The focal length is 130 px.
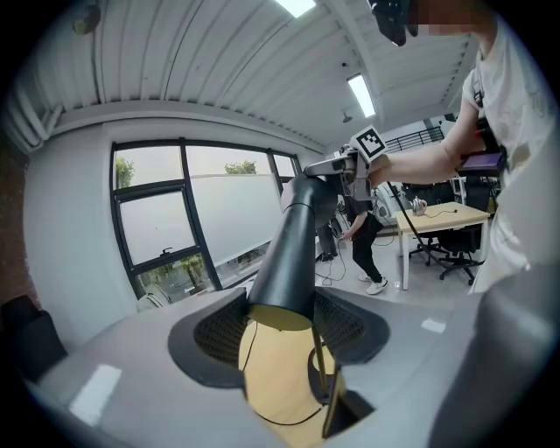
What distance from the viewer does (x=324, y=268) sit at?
255.2 cm

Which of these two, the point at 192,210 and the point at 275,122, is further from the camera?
the point at 275,122

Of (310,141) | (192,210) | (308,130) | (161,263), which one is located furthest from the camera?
(310,141)

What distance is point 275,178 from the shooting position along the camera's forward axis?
252.4 centimetres

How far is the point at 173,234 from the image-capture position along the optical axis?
1276 millimetres

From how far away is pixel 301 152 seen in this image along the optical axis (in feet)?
9.977

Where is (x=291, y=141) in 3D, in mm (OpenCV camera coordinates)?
(231, -1794, 2568)

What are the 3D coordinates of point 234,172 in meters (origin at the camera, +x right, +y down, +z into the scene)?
(-0.733, -0.828, 1.968)

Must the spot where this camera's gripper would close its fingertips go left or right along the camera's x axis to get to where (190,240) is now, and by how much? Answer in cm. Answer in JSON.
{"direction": "left", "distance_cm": 109.5}

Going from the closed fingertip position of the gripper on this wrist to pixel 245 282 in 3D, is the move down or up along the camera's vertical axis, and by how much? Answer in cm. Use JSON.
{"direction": "down", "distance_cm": 74.3}

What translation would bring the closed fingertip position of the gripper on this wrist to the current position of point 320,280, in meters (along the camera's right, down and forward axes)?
(0.698, 0.942, 2.102)

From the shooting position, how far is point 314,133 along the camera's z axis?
9.186 ft

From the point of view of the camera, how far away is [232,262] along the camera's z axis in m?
1.769

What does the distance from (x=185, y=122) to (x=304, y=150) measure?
2640mm

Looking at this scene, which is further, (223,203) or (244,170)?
(244,170)

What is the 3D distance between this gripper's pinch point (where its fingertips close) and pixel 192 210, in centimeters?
172.1

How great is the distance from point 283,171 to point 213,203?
1707 mm

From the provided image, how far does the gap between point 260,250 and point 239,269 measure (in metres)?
0.456

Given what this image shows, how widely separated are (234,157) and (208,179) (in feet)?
2.107

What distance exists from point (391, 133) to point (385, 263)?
3.838m

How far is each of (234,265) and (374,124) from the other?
15.125ft

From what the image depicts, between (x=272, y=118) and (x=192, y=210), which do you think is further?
(x=272, y=118)

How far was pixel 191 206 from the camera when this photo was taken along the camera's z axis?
142.6 centimetres

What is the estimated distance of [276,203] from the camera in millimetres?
2472

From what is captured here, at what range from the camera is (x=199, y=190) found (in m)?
1.551

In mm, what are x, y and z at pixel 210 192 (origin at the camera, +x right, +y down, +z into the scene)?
(-960, -434, 1656)

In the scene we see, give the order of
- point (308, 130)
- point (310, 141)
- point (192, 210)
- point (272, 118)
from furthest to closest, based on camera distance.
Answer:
point (310, 141), point (308, 130), point (272, 118), point (192, 210)
